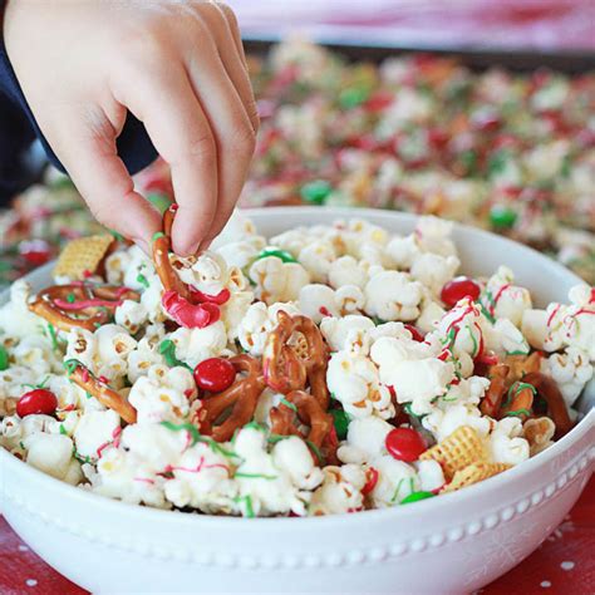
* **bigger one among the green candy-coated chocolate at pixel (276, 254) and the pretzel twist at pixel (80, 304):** The pretzel twist.
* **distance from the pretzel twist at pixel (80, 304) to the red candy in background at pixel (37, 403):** 2 inches.
